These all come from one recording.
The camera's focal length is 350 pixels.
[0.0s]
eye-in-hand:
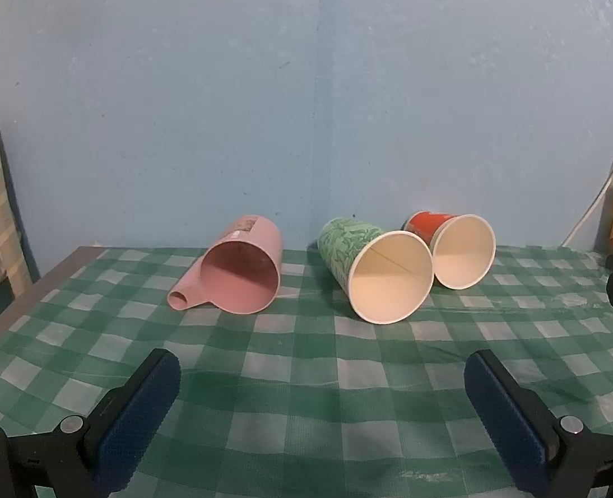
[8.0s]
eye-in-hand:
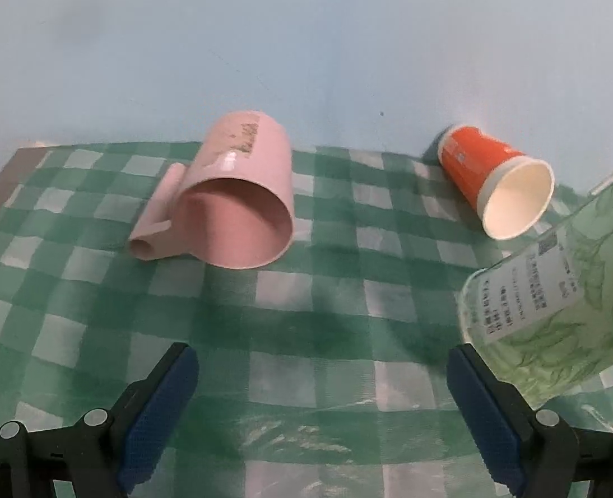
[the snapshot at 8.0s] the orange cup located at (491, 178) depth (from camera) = 0.247 m
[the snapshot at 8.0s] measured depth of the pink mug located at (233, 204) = 0.245 m
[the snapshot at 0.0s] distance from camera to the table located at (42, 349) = 0.225 m
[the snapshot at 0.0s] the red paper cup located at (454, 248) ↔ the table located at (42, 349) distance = 0.463 m
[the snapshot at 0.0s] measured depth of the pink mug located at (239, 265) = 0.368 m
